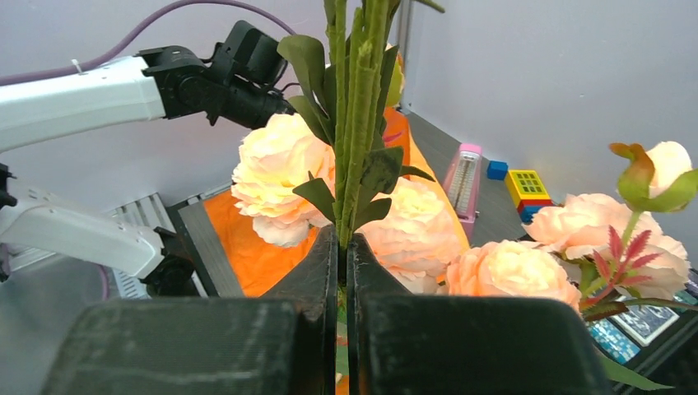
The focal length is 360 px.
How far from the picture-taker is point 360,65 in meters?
0.08

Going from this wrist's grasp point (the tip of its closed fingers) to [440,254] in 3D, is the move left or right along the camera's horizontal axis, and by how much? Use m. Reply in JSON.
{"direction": "right", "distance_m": 0.048}

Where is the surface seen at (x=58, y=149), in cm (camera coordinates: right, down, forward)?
(-54.3, -9.1, 65.5)

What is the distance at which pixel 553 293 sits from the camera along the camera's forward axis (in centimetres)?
17.0

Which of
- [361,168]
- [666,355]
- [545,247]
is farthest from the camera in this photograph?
[666,355]

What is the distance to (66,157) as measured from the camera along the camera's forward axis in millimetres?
671

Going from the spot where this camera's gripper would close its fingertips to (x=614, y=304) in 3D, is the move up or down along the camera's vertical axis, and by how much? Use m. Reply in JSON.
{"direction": "down", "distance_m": 0.036}

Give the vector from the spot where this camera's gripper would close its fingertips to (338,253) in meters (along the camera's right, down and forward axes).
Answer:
(-0.001, 0.001, -0.031)

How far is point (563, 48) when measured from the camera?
66.9cm

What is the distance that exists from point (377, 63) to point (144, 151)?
80.9cm

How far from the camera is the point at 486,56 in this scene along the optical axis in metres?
0.81

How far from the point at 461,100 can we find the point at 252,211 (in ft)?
2.83

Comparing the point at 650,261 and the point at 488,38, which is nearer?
the point at 650,261

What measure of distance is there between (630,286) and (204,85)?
0.41 meters

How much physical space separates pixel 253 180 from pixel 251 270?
546mm

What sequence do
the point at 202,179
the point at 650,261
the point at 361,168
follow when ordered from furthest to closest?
the point at 202,179 > the point at 650,261 > the point at 361,168

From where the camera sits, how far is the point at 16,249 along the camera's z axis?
0.71 metres

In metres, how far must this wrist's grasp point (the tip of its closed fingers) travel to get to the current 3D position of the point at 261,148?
0.06

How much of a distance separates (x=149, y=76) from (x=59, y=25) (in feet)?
1.15

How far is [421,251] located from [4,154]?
77.8 centimetres

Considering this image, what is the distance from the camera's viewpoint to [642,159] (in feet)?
0.51

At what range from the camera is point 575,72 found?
0.67 meters

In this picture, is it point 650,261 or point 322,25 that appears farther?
point 322,25

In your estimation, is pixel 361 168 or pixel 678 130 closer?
pixel 361 168

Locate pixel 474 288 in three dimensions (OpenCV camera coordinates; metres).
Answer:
(0.063, 0.046, 0.181)

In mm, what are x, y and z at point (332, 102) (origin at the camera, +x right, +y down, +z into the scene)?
(-5, -29, 106)

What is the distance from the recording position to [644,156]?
155 millimetres
